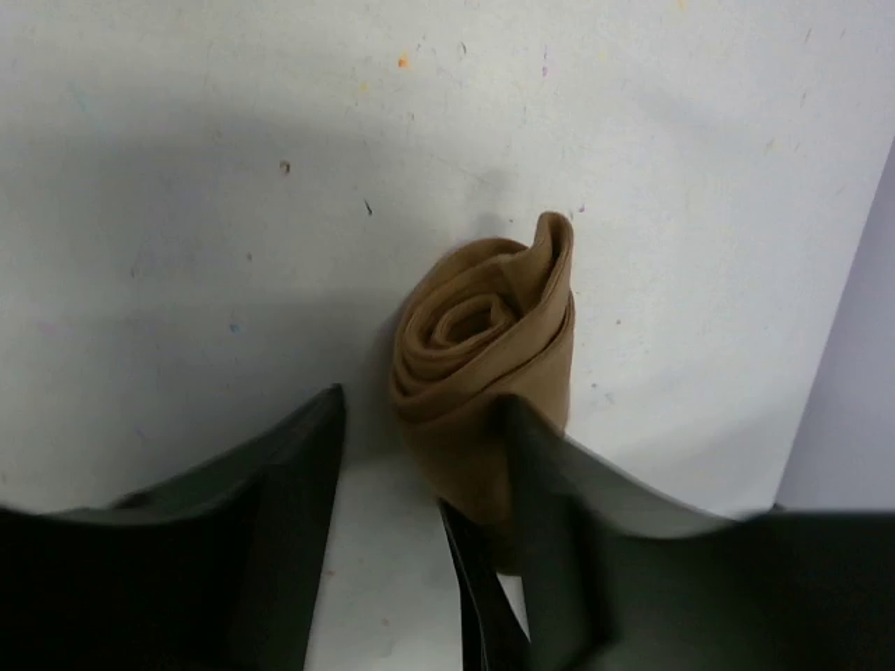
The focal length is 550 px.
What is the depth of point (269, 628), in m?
0.09
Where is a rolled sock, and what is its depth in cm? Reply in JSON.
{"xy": [481, 336], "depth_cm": 14.8}
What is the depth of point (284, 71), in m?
0.12
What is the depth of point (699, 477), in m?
0.40
